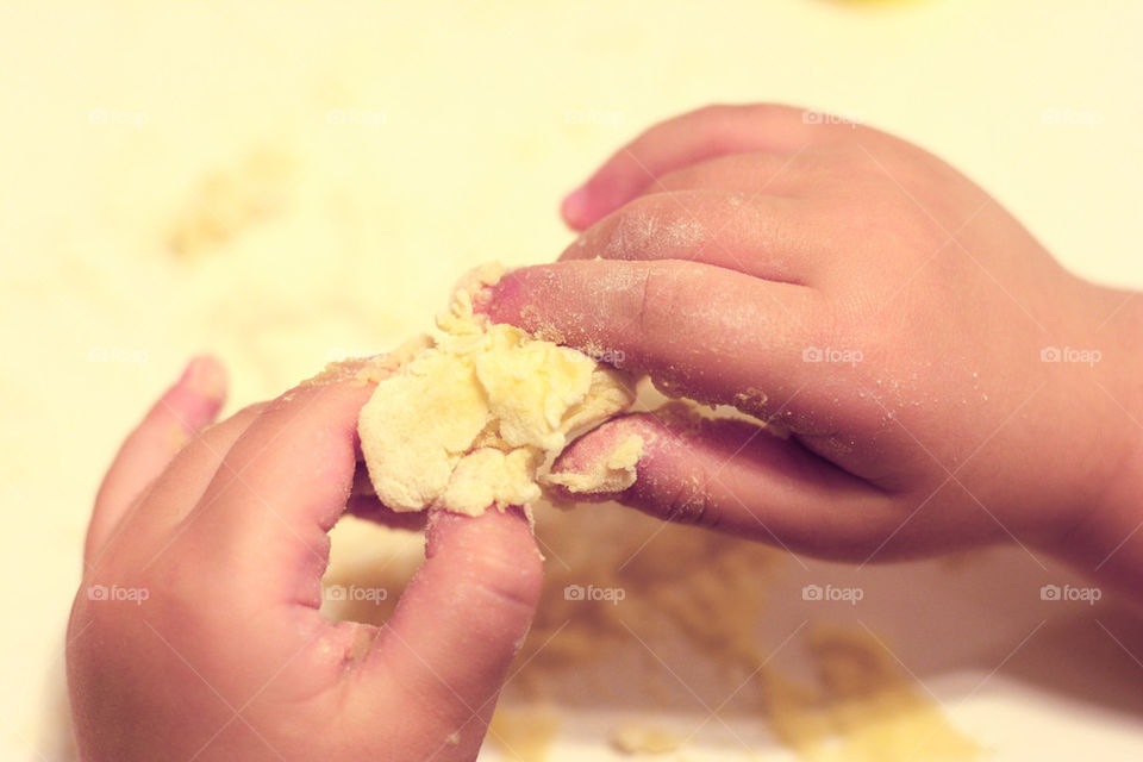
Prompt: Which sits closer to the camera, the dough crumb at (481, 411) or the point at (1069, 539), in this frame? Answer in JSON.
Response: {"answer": "dough crumb at (481, 411)"}

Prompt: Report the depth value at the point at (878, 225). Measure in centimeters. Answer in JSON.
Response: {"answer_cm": 17.1}

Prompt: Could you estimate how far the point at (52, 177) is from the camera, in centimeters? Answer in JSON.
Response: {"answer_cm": 23.3}

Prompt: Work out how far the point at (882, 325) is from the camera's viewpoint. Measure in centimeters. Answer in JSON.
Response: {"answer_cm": 16.4}

